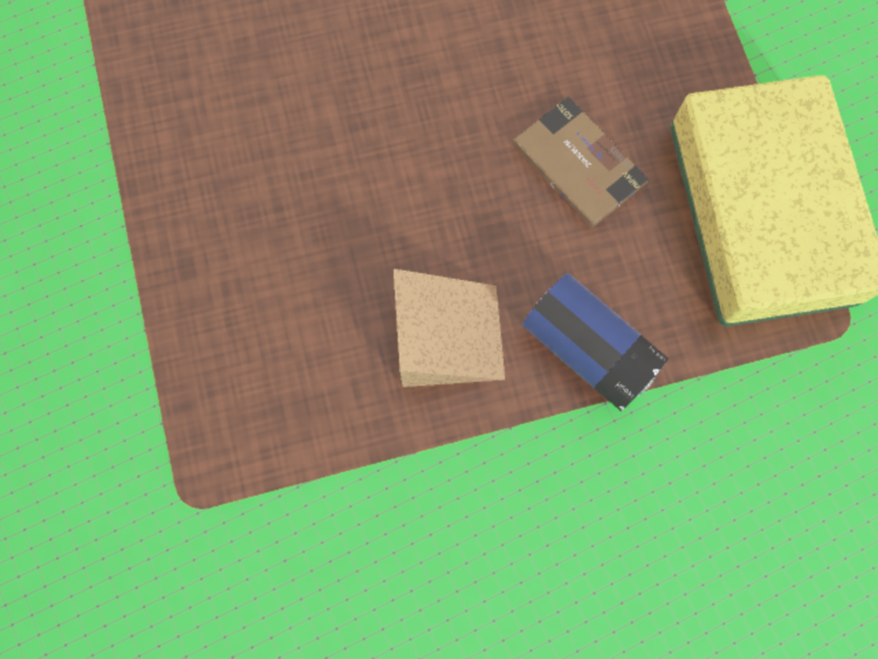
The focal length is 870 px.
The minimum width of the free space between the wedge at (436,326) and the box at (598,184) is 5.6 centimetres.
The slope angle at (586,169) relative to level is 0°.
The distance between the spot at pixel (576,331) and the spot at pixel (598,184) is 8.8 centimetres.
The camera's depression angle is 75°.
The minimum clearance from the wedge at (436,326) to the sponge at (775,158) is 10.4 centimetres.
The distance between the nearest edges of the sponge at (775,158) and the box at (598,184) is 1.9 centimetres.
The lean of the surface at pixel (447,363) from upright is 54°.
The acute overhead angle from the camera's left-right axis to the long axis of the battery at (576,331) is 43°.
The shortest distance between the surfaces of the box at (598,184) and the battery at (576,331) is 3.4 centimetres.
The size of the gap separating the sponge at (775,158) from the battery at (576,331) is 3.8 centimetres.
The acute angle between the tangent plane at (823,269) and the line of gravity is 90°.
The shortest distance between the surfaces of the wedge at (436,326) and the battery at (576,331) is 1.3 centimetres.
